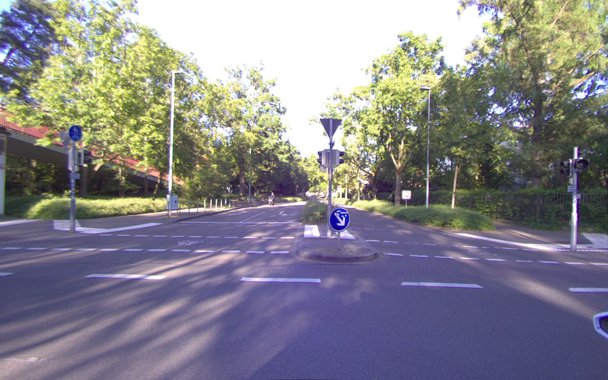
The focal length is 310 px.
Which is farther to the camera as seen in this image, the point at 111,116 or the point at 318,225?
the point at 111,116

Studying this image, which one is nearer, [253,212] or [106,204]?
[106,204]

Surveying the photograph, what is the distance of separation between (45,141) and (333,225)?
2205 cm

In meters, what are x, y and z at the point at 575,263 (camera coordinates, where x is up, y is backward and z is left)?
(-1.77, -8.09, -7.00)

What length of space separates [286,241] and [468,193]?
19.1 m

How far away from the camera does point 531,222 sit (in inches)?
657

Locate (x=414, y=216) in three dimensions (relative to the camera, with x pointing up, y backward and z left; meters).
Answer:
(-1.45, -19.45, -6.74)

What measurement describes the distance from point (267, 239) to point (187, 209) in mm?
13436

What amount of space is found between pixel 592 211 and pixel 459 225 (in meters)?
5.89

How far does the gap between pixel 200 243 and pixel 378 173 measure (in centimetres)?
5106

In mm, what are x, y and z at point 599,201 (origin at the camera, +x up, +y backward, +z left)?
(-421, -14896, -14006)

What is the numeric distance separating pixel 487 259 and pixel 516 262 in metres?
0.63

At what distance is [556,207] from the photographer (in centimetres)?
1579

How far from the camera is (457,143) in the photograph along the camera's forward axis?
16.0 meters

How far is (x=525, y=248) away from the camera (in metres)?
10.3

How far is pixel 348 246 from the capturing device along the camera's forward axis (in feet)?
27.2

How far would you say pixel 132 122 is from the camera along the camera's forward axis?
19.2m

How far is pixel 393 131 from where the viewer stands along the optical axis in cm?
3127

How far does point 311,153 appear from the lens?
77.2 meters

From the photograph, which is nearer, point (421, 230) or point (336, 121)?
point (336, 121)

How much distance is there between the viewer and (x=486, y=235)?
13430 millimetres

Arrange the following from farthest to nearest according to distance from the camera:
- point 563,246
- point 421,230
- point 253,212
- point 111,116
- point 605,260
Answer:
1. point 253,212
2. point 111,116
3. point 421,230
4. point 563,246
5. point 605,260

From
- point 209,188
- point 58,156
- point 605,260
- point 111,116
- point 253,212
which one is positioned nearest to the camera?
point 605,260
